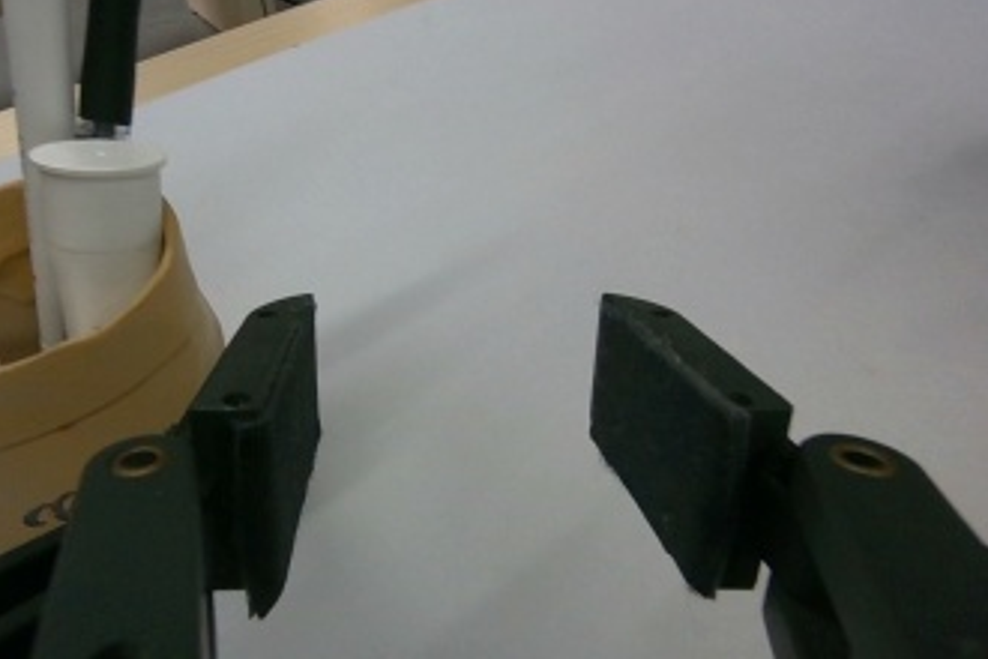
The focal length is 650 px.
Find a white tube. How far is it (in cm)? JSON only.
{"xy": [103, 172], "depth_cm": 13.1}
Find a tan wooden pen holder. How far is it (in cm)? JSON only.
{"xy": [13, 423], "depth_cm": 12.9}
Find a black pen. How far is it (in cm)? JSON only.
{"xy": [106, 97], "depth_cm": 14.7}
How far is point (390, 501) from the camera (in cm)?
18.2
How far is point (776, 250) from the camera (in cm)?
23.6
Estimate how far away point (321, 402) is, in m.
0.206
